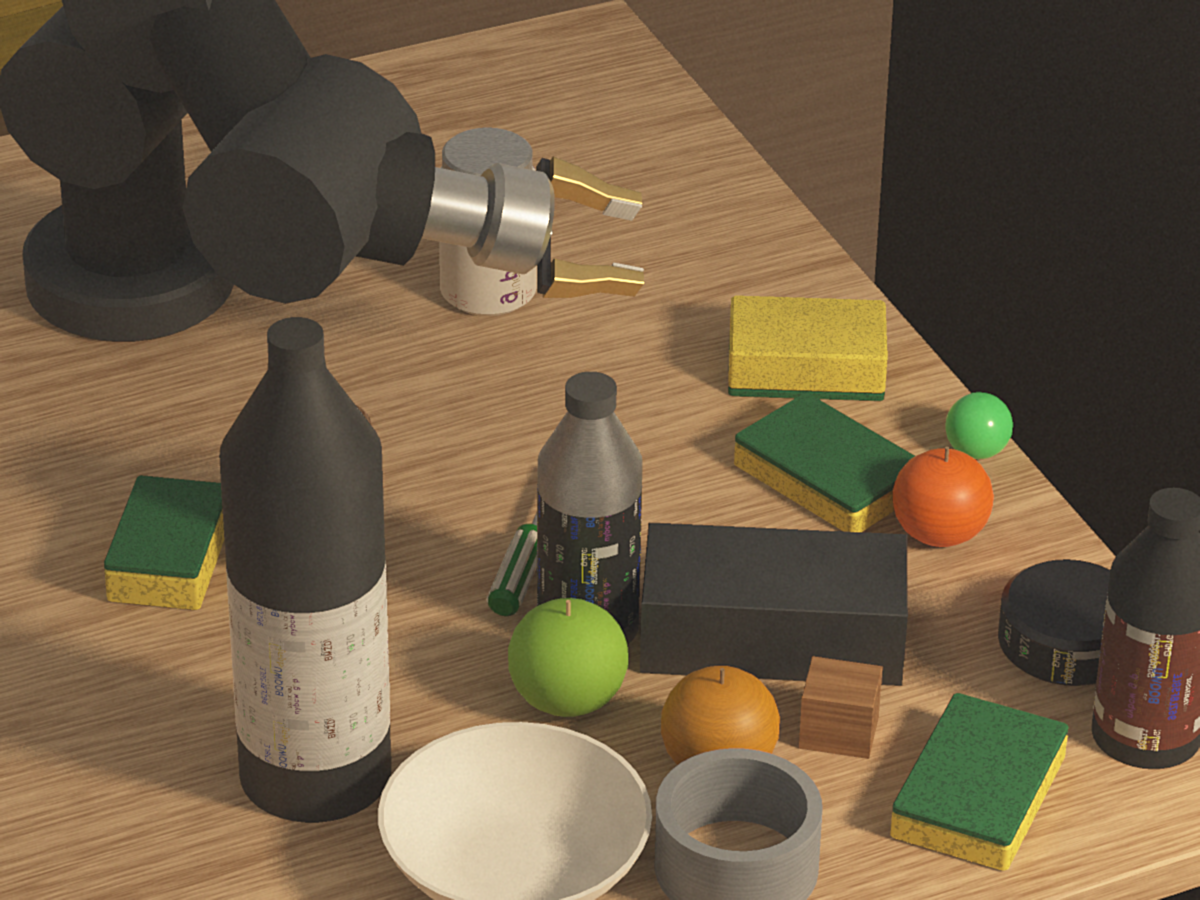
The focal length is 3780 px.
Estimate how far the surface at (212,507) lies from the surface at (1113,672) in the physical scene. I need it in feet. Digits only.
=> 1.9
I want the one farther from the camera, the surface at (910,303) or the box @ (772,600).
=> surface at (910,303)
How far from the camera would you say the sponge @ (166,543) is, in feet? Digits only.
=> 7.5
What's the z-distance of the ball @ (979,425) from the camera, in feet? Digits only.
=> 7.9
dist the box @ (772,600) to the ball @ (979,425), in feet? Digits only.
=> 0.8
ok so the surface at (212,507) and the surface at (665,135), which one is further away from the camera in this shot
=> surface at (665,135)
Work out how far the bottle @ (591,505) is from the camera's viewpoint. I need it in feet. Digits only.
=> 7.2
Where along the depth axis is the surface at (1113,672), counting from the camera, in feet? Digits only.
=> 7.1
